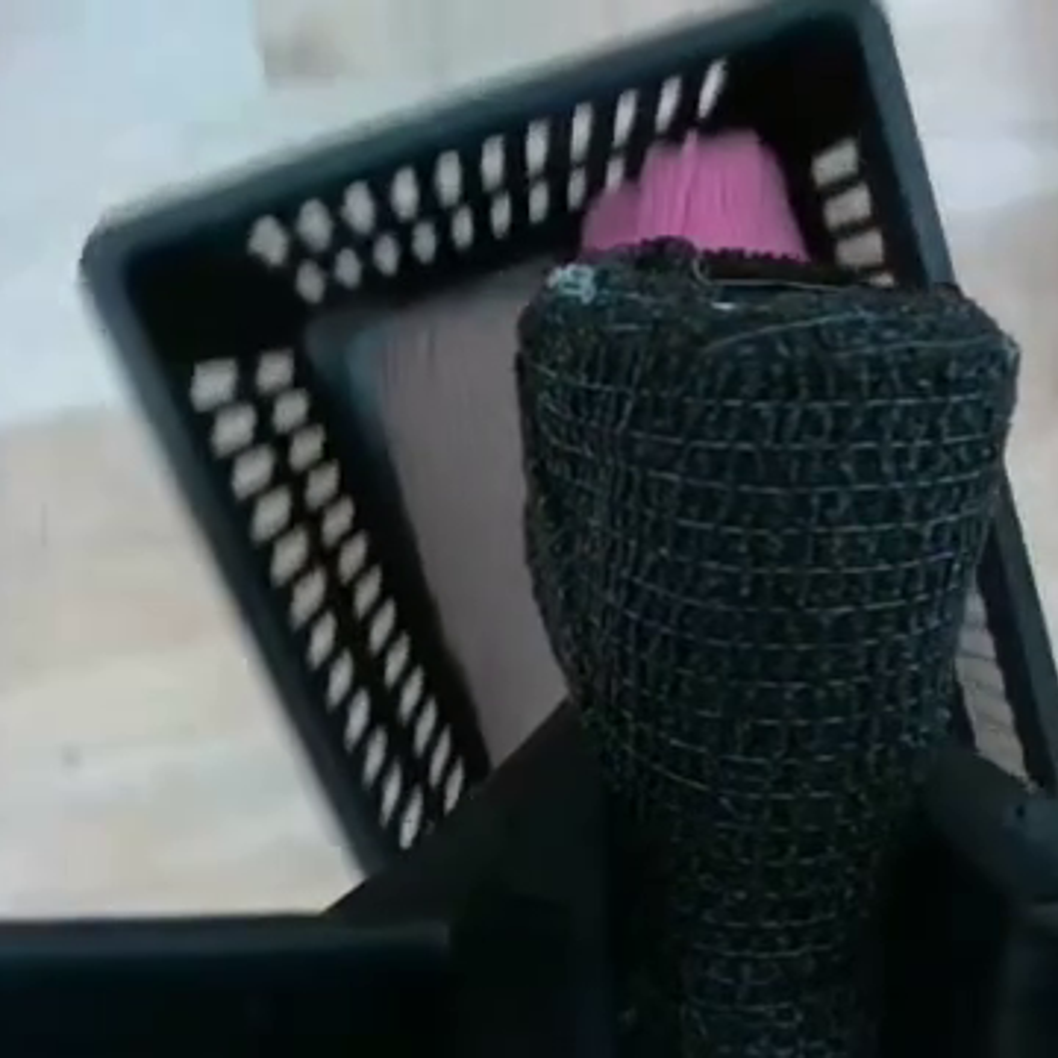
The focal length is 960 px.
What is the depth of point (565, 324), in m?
0.074
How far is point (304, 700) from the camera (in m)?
0.140
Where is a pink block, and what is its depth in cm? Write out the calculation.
Pixel: (683, 192)
Opposite edges: (605, 190), (788, 197)
Size in the image = √((788 − 605)² + (197 − 190)²) = 183 px
True size ≈ 2.9 cm
Distance = focal length × true size ÷ size in the image = 960 × 2.9 ÷ 183 = 15.2 cm
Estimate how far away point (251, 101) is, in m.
0.171
